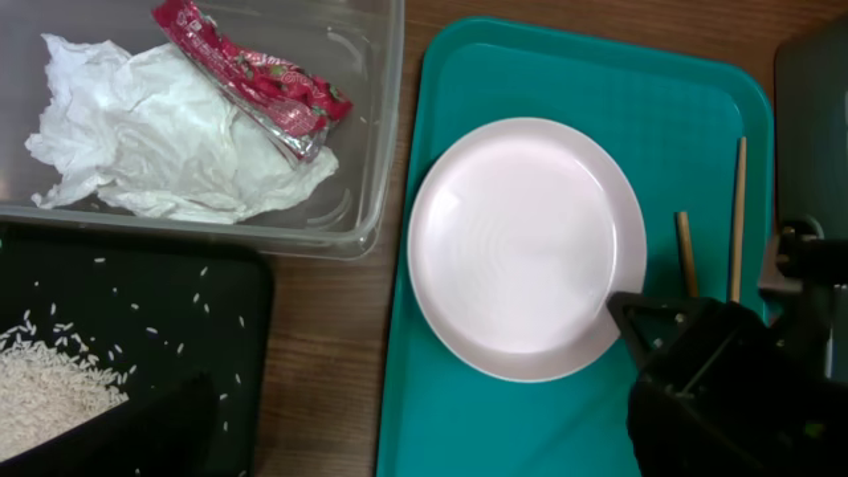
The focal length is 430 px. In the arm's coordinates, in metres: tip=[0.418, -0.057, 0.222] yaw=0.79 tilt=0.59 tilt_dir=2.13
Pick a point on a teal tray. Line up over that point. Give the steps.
Teal tray: pixel (667, 106)
Spot straight below the gripper: (374, 318)
Offset right in the image ≈ 0.245 m
Offset up in the image ≈ 0.181 m
Image right, in the arm's axes = (cos(yaw), sin(yaw)) = (cos(0.79), sin(0.79)) = (0.704, 0.710)
Image up, in the arm's axes = (-sin(yaw), cos(yaw)) = (-0.710, 0.704)
Move = offset right × image right + offset up × image up = 0.245 × (0.704, 0.710) + 0.181 × (-0.710, 0.704) = (0.044, 0.301) m
Goal = tip + move = (0.418, -0.057) + (0.044, 0.301) = (0.462, 0.244) m
Length of the move = √(0.044² + 0.301²) = 0.304 m
Lined up before moving (within 0.02 m)? 0.304 ≥ 0.02, so no
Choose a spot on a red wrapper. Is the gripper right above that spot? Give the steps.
Red wrapper: pixel (296, 105)
Spot straight below the gripper: (374, 318)
Offset right in the image ≈ -0.058 m
Offset up in the image ≈ 0.142 m
Image right, in the arm's axes = (cos(yaw), sin(yaw)) = (cos(0.79), sin(0.79)) = (0.704, 0.710)
Image up, in the arm's axes = (-sin(yaw), cos(yaw)) = (-0.710, 0.704)
Move = offset right × image right + offset up × image up = -0.058 × (0.704, 0.710) + 0.142 × (-0.710, 0.704) = (-0.142, 0.059) m
Goal = tip + move = (0.418, -0.057) + (-0.142, 0.059) = (0.276, 0.002) m
Length of the move = √((-0.142)² + 0.059²) = 0.154 m
Lined up (within 0.02 m)? 0.154 ≥ 0.02, so no
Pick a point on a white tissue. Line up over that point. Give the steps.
White tissue: pixel (149, 143)
Spot straight below the gripper: (374, 318)
Offset right in the image ≈ -0.151 m
Offset up in the image ≈ 0.114 m
Image right, in the arm's axes = (cos(yaw), sin(yaw)) = (cos(0.79), sin(0.79)) = (0.704, 0.710)
Image up, in the arm's axes = (-sin(yaw), cos(yaw)) = (-0.710, 0.704)
Move = offset right × image right + offset up × image up = -0.151 × (0.704, 0.710) + 0.114 × (-0.710, 0.704) = (-0.187, -0.027) m
Goal = tip + move = (0.418, -0.057) + (-0.187, -0.027) = (0.231, -0.084) m
Length of the move = √((-0.187)² + (-0.027)²) = 0.189 m
Lined up before moving (within 0.02 m)? 0.189 ≥ 0.02, so no
